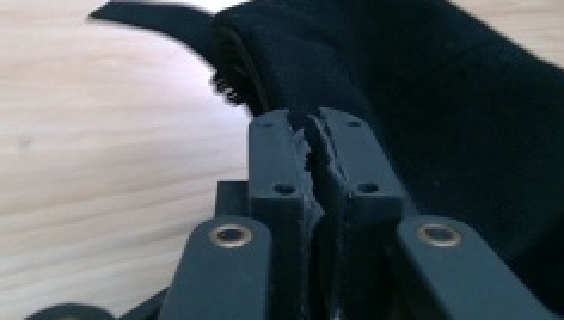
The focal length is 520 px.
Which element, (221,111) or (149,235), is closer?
(149,235)

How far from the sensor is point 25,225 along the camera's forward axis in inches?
8.76

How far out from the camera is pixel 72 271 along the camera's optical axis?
0.21 metres

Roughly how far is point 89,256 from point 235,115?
12.4 cm

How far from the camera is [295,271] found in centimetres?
8.2

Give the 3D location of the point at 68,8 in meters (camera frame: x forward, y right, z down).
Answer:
(0.336, -0.145, -0.103)

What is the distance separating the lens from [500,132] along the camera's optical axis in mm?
163

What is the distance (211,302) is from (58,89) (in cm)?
26.0

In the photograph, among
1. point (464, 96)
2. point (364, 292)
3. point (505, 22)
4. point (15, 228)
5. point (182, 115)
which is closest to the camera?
point (364, 292)

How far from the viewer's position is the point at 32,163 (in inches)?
9.63

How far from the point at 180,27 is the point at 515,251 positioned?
133 millimetres

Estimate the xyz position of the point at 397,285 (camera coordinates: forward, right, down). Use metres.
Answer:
(0.076, 0.016, 0.018)

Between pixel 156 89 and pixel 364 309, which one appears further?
pixel 156 89

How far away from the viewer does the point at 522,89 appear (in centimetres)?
16.5

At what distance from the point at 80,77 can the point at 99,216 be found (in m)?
0.10

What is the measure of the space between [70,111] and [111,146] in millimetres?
34

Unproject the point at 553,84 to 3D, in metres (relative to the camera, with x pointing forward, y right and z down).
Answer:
(0.163, 0.083, -0.023)

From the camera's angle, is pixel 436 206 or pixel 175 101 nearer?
pixel 436 206

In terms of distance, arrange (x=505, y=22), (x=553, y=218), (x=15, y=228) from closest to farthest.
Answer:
(x=553, y=218) < (x=15, y=228) < (x=505, y=22)

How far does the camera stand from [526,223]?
14.9 cm

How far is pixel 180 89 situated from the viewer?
0.31 meters

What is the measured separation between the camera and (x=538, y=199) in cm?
15.1
